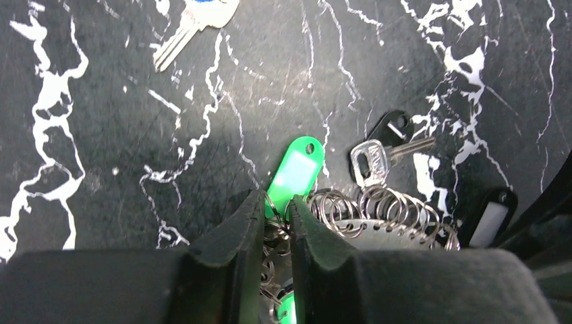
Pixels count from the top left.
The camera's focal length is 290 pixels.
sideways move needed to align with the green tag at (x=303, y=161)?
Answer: right 0.5 inches
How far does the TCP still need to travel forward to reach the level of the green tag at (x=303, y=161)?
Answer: 0.6 inches
